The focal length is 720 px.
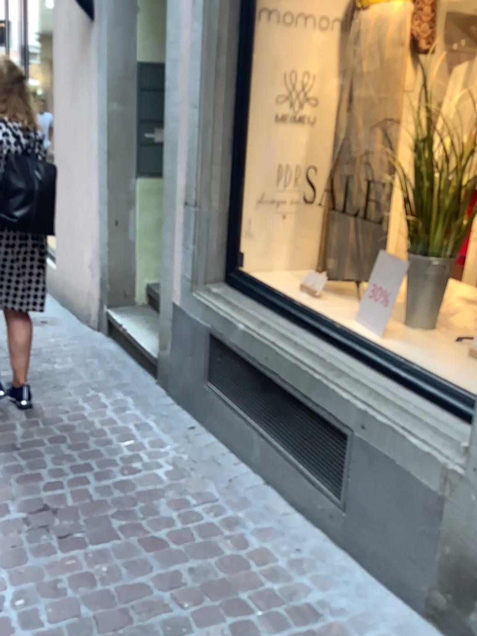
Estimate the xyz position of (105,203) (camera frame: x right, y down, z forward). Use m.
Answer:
(-0.85, -0.73, 4.62)

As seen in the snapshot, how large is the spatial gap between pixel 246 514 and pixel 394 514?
67cm

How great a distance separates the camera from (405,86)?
274 cm

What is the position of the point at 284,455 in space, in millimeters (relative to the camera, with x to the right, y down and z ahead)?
(177, 528, 2770)

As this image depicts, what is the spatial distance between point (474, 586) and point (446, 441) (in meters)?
0.38

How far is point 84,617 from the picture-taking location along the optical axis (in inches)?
81.6

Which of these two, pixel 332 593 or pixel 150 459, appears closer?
pixel 332 593

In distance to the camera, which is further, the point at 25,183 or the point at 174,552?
the point at 25,183

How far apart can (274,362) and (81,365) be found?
1740 millimetres

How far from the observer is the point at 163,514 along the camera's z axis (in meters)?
2.65

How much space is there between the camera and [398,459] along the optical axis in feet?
7.00

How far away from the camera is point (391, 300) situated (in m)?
3.09

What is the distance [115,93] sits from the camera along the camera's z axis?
4456mm

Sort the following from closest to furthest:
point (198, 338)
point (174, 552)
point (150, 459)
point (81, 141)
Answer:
point (174, 552) → point (150, 459) → point (198, 338) → point (81, 141)

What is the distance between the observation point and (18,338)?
3492 millimetres

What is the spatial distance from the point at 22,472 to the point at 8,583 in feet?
2.44

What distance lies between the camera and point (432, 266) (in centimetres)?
274

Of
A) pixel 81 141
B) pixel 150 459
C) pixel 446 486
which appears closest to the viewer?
pixel 446 486

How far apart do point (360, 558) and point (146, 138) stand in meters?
3.10

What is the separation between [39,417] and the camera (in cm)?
345

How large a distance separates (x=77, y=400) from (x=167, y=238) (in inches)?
37.1

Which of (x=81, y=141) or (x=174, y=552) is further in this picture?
(x=81, y=141)

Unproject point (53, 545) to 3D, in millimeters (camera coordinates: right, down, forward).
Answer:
(-622, 764, 2431)
